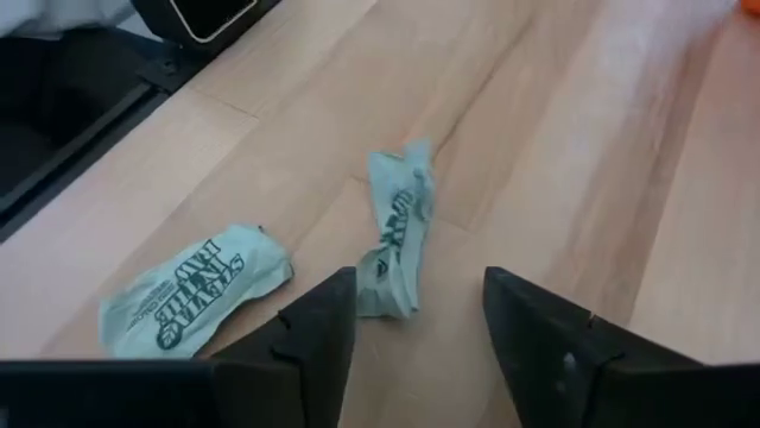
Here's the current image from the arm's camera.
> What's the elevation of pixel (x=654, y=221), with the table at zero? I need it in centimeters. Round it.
It's 0 centimetres up.
